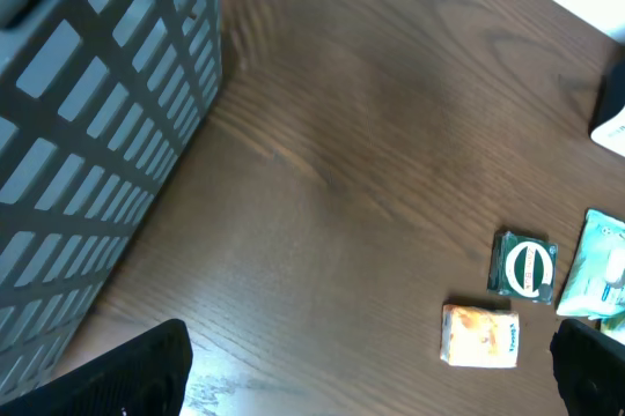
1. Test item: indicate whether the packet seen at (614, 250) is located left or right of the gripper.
right
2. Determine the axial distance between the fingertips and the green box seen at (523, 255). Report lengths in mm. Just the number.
253
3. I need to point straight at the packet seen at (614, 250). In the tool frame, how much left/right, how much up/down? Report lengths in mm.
right: 262, then down: 142
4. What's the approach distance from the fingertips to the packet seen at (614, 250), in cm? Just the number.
26.7
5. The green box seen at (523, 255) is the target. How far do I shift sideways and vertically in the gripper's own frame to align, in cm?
right: 15.9, then down: 14.0
